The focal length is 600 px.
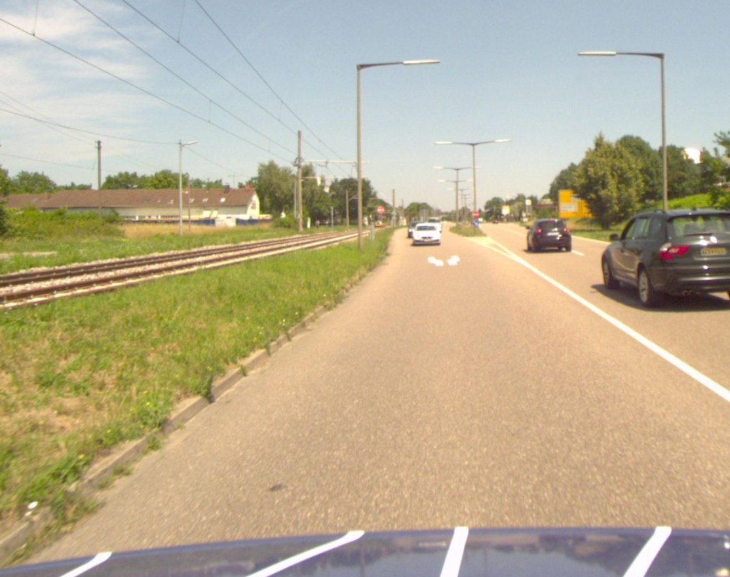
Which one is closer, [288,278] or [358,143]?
[288,278]

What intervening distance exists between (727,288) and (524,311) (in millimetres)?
3955

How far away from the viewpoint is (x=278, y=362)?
8.06 metres

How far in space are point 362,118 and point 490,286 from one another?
47.8 feet

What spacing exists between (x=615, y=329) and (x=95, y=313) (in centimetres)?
688

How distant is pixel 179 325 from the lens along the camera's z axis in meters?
8.10

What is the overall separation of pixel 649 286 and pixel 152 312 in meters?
7.37

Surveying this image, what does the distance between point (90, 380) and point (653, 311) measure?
8.45m

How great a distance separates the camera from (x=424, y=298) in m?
13.4

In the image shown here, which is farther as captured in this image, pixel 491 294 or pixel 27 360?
pixel 491 294

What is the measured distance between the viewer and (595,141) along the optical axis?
5656 centimetres

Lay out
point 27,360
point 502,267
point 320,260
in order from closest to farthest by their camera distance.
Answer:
point 27,360 → point 320,260 → point 502,267

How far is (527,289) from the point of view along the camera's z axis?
13846mm

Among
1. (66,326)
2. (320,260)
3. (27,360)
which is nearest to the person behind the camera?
(27,360)

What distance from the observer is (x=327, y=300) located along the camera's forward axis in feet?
41.4

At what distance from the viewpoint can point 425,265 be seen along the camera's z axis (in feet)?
77.5

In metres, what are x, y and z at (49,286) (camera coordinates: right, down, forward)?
(-6.67, -0.13, 14.46)

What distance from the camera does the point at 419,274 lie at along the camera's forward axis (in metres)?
19.4

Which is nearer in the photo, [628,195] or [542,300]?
[542,300]

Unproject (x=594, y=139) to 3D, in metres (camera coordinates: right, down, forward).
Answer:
(23.62, -15.09, 56.60)

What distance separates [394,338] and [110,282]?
767 cm

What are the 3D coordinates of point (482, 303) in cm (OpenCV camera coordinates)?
(246, 31, 1188)

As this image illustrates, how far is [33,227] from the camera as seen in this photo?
151ft
